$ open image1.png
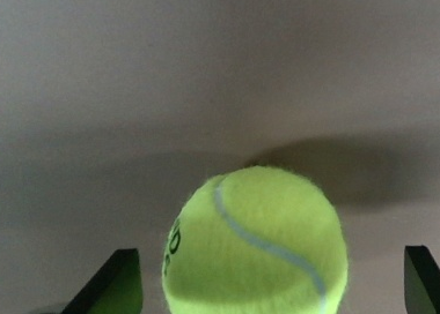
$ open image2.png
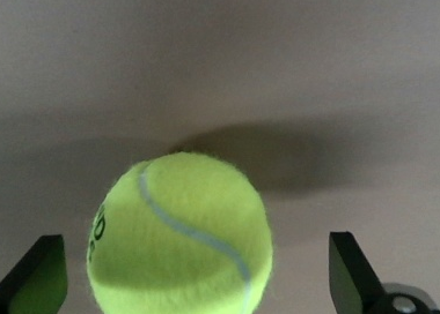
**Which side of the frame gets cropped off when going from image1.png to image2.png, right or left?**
left

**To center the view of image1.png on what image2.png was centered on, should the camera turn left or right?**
right

